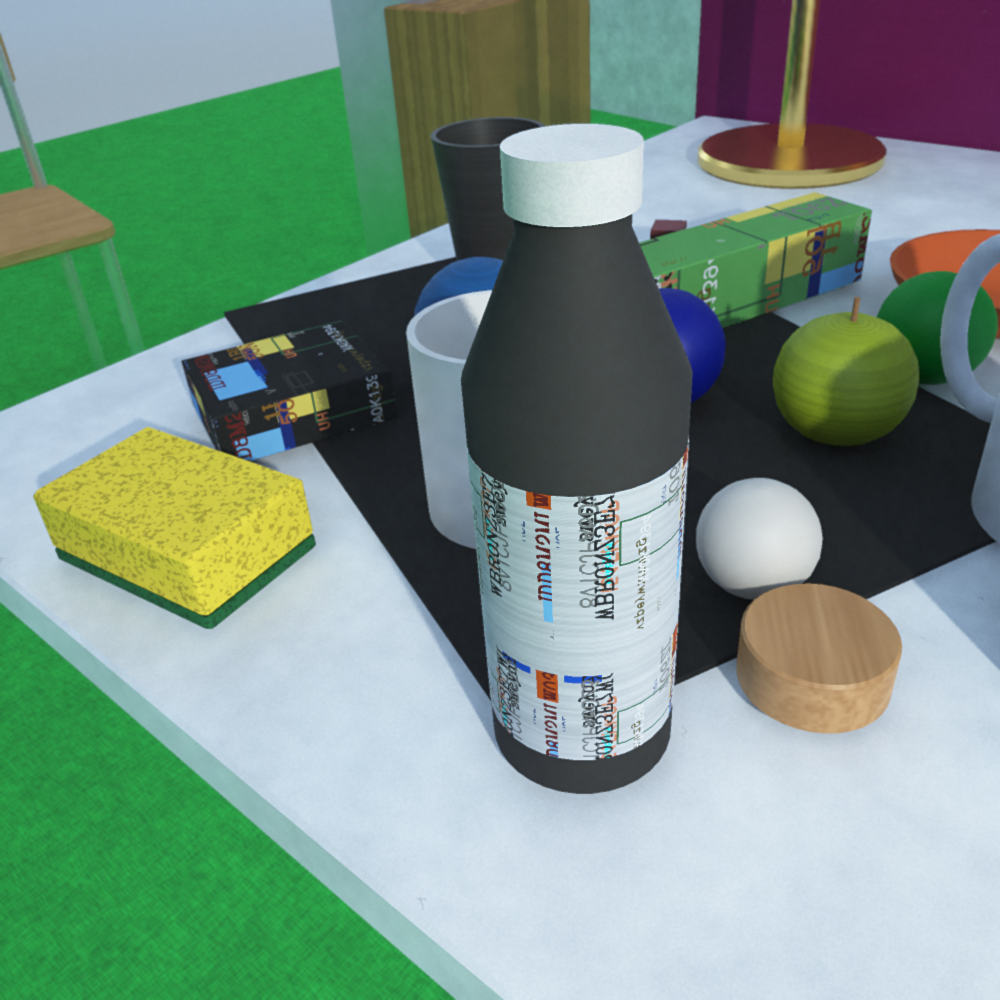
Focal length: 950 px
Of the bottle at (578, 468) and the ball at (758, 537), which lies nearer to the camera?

Closer: the bottle

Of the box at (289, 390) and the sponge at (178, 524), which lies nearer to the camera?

Closer: the sponge

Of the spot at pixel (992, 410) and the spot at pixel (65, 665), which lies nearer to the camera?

Closer: the spot at pixel (992, 410)

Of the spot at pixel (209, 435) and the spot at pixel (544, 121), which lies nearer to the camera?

Closer: the spot at pixel (209, 435)

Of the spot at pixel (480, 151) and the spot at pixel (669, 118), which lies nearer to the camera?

Closer: the spot at pixel (480, 151)

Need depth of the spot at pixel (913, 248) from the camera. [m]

Somewhere near 0.545 metres.

